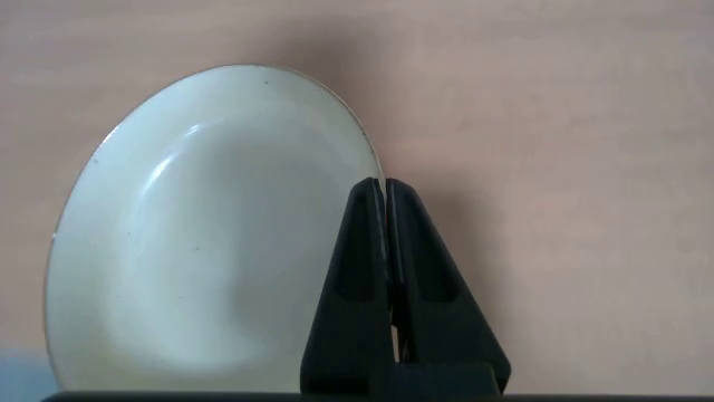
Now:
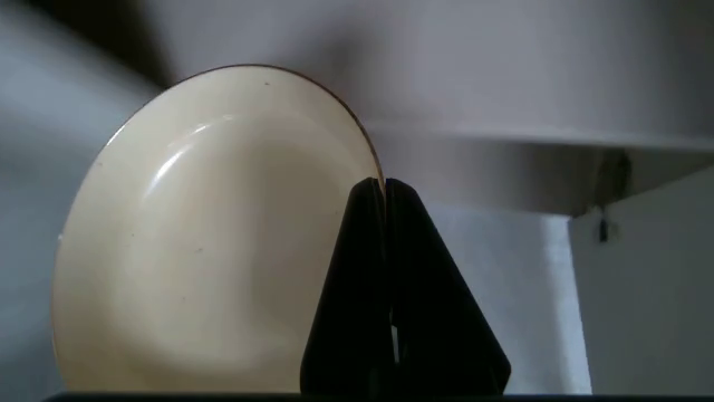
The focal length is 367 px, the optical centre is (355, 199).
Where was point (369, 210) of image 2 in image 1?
on the gripper
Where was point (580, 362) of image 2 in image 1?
out of view
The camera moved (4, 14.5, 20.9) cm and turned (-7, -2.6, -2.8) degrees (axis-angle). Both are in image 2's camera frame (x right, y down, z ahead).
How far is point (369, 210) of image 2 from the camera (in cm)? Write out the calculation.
Match in image 1: it moves with the camera, so can't triangulate
Depth ≈ 9.8 cm
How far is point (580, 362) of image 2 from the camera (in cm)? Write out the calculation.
Match in image 1: out of view, so can't triangulate
Depth ≈ 55.8 cm
